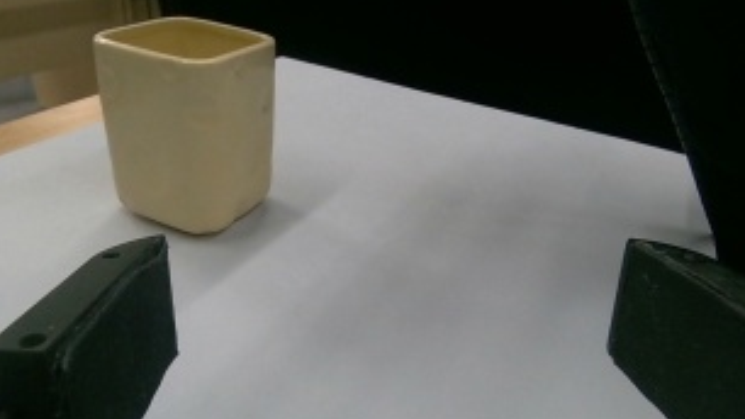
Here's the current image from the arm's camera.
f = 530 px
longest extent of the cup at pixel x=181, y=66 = 138 mm
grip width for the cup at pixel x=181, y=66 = 97 mm
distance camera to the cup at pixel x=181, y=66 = 269 mm
